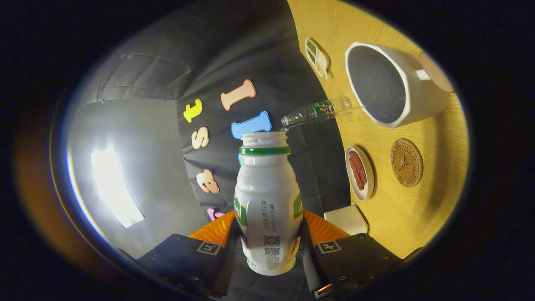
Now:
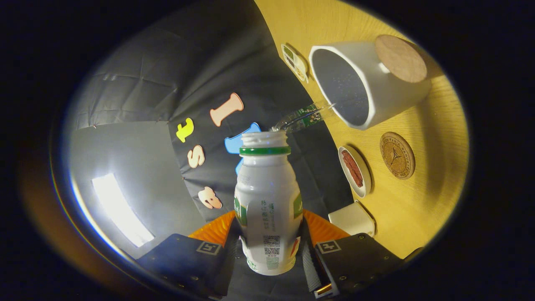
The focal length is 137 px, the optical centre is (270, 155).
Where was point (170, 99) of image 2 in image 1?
[182, 80]
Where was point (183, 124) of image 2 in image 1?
[191, 105]
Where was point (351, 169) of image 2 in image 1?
[355, 171]
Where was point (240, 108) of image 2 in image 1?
[252, 94]
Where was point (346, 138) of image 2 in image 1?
[356, 139]
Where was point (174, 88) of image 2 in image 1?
[188, 70]
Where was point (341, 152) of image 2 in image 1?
[348, 152]
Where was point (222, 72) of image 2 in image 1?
[239, 57]
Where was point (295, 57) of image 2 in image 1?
[318, 52]
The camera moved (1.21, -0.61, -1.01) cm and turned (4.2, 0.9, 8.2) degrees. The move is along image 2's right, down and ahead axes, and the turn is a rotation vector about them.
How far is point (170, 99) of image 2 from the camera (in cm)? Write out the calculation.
In image 1: (182, 80)
Lens distortion: too large to triangulate
Estimated depth ≈ 78.9 cm
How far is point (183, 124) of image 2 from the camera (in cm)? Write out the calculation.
In image 1: (191, 105)
Lens distortion: too large to triangulate
Estimated depth ≈ 93.7 cm
